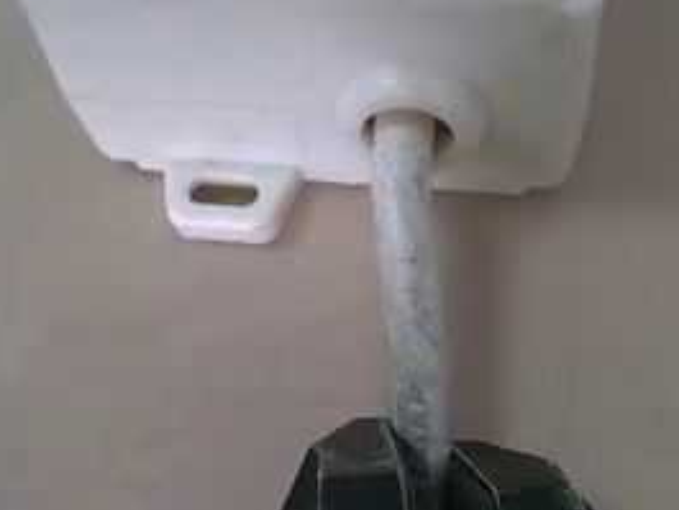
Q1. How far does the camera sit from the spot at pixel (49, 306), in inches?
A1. roughly 5.0 inches

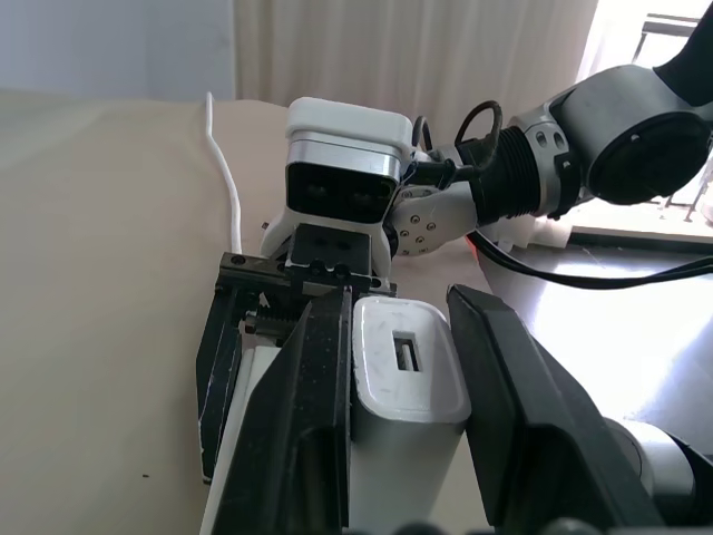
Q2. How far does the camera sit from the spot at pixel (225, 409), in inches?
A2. roughly 6.1 inches

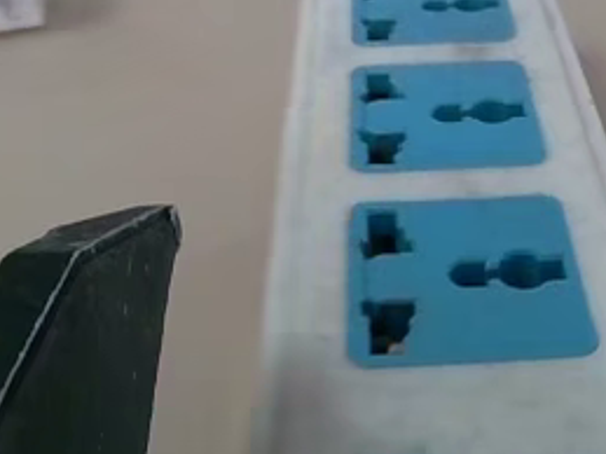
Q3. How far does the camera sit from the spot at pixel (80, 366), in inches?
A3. roughly 3.0 inches

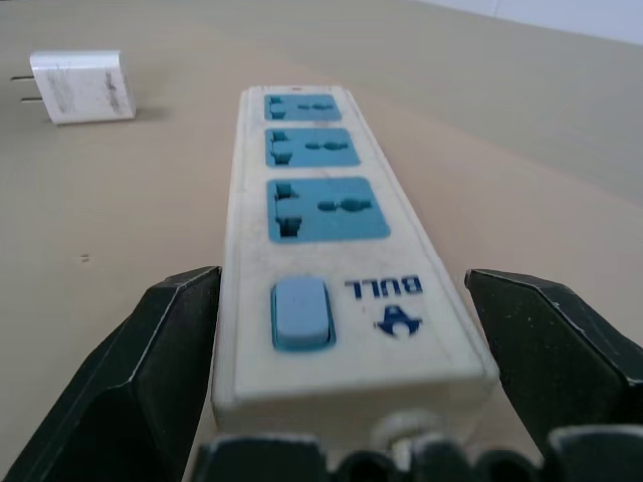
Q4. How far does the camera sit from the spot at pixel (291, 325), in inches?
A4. roughly 3.0 inches

